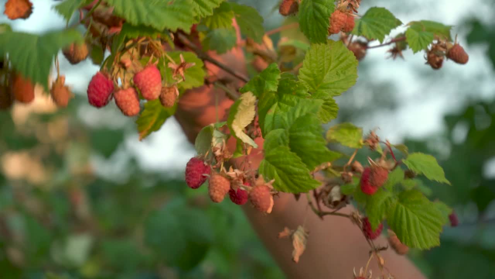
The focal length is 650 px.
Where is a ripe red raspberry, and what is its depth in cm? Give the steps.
Position in the image: (100, 90)
Opposite edges: (97, 107), (102, 73)
Span in the image = √((102 - 97)² + (107 - 73)²) = 34 px
Real span ≈ 2.0 cm
Depth = focal length × real span / span in the image = 650 × 2.0 / 34 = 38.2 cm
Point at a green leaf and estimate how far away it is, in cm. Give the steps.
Position in the image: (328, 69)
Opposite edges: (302, 80), (355, 57)
Span in the image = √((355 - 302)² + (80 - 57)²) = 58 px
Real span ≈ 3.7 cm
Depth = focal length × real span / span in the image = 650 × 3.7 / 58 = 41.5 cm
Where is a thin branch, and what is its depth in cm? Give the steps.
Position in the image: (210, 58)
Opposite edges: (178, 37), (246, 82)
Span in the image = √((246 - 178)² + (82 - 37)²) = 82 px
Real span ≈ 6.1 cm
Depth = focal length × real span / span in the image = 650 × 6.1 / 82 = 48.4 cm
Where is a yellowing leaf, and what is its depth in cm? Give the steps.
Position in the image: (242, 117)
Opposite edges: (241, 140), (244, 93)
Span in the image = √((244 - 241)² + (140 - 93)²) = 47 px
Real span ≈ 2.8 cm
Depth = focal length × real span / span in the image = 650 × 2.8 / 47 = 38.7 cm
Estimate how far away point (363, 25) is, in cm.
45.2
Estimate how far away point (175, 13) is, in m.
0.37
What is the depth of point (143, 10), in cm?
37.1
